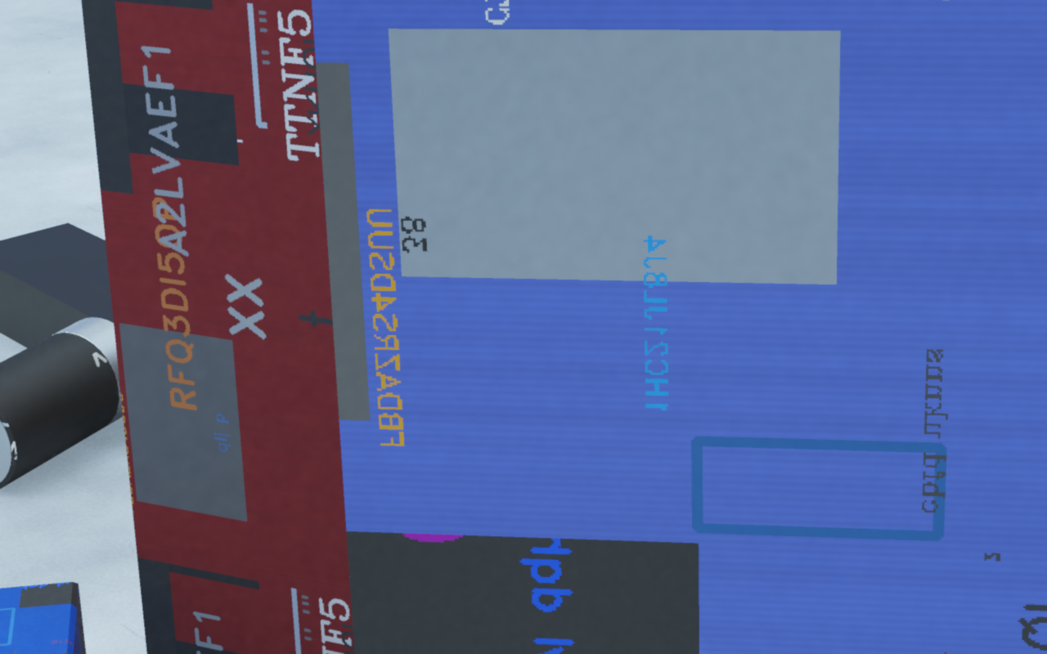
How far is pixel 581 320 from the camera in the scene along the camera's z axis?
0.603 feet

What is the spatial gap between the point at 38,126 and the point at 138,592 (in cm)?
36.2

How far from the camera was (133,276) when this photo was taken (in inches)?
15.14

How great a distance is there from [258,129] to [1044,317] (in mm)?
204

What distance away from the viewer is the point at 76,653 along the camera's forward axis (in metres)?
0.375

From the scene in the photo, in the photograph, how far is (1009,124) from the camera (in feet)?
0.570

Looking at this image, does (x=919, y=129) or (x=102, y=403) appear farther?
(x=102, y=403)

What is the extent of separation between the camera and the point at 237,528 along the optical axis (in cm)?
39.3

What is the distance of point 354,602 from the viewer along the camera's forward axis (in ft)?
0.641

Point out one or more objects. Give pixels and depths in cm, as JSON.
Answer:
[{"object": "battery", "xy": [57, 396], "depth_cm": 58.0}]

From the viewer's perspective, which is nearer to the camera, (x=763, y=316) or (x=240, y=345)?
(x=763, y=316)

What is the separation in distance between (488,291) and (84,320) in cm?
43.7

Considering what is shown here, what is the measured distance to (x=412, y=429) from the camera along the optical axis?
189 millimetres

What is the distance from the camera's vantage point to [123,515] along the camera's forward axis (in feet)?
1.848

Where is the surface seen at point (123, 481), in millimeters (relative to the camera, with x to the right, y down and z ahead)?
(-94, 36, 580)

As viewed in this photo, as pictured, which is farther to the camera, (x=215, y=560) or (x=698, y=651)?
(x=215, y=560)

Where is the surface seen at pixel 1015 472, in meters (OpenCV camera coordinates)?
(0.037, 0.011, 0.183)

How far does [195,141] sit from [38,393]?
0.220 m
